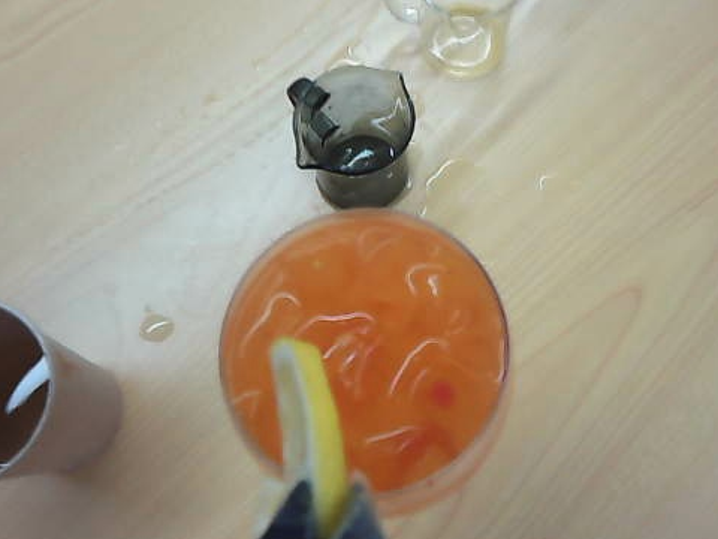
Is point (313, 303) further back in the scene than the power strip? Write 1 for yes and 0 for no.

power strip not visible

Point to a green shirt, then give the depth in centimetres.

not found

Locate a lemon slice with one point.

(307, 425)

